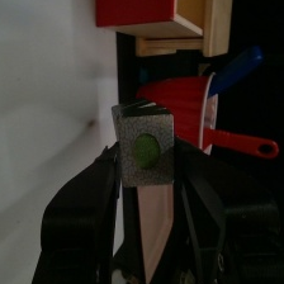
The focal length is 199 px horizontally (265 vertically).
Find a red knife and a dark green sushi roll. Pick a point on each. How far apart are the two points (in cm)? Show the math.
Red knife: pixel (246, 146), depth ~ 28.9 cm
Dark green sushi roll: pixel (146, 146), depth ~ 12.8 cm
Difference in the image plane ~ 15.5 cm
Depth difference = 28.9 - 12.8 = 16.1 cm
Total distance = sqrt(difference in the image plane**2 + depth difference**2) = sqrt(15.5**2 + 16.1**2) = 22.3 cm
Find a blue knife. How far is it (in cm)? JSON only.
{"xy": [233, 66], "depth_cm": 27.2}
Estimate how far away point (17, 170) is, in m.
0.165
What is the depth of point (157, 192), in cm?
44.3
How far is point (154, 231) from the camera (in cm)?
44.9
